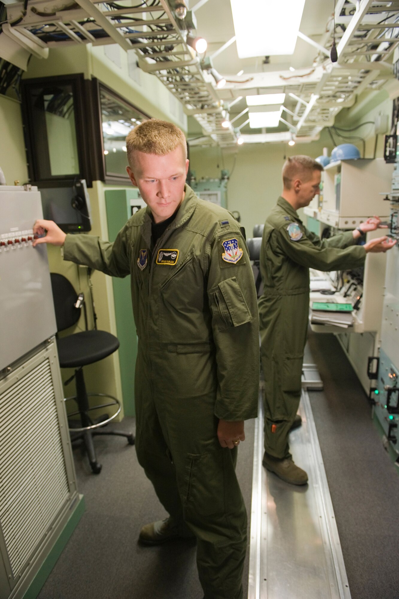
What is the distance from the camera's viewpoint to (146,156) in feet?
3.96

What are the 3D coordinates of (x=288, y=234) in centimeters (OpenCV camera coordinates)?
(50, -37, 214)

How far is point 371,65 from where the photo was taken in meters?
2.51

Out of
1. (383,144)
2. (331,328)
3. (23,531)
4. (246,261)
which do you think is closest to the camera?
(246,261)

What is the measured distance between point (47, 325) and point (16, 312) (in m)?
0.27

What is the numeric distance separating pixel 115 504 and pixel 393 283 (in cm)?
217

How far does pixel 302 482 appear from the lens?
88.4 inches

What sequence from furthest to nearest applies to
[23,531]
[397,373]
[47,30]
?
[397,373], [47,30], [23,531]

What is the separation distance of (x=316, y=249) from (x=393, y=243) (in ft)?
1.92

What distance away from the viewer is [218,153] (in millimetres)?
7738

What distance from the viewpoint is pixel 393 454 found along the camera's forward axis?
2469 millimetres

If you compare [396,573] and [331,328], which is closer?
[396,573]

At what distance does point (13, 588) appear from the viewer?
150cm

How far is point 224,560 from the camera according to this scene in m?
1.43

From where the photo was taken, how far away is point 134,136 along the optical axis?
4.06ft

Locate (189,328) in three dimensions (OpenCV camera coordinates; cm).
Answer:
(-4, 10, 132)

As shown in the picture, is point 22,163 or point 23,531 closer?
point 23,531

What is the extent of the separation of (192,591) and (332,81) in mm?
3564

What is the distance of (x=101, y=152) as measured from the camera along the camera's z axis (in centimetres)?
262

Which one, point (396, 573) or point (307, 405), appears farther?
point (307, 405)

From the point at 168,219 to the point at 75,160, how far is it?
5.43 ft

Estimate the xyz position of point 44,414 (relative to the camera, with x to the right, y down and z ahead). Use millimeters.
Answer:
(-727, 537, 1784)

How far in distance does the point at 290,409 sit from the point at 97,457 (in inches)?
54.2
